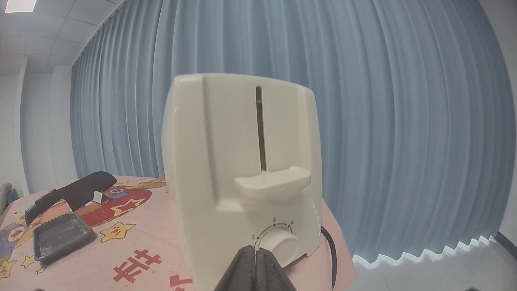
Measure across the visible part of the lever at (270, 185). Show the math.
Real size ≈ 4.4 cm
Edge pixels: (240, 192), (311, 178)
Size in the image = √((311 - 240)² + (192 - 178)²) = 72 px
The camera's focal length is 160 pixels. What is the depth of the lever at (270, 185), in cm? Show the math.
Depth = focal length · real size / size in the image = 160 · 4.4 / 72 = 9.8 cm
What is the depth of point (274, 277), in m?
0.063
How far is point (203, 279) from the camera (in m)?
0.095
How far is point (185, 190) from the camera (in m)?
0.084
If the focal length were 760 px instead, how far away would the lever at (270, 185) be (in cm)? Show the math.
Depth = focal length · real size / size in the image = 760 · 4.4 / 72 = 46.4 cm
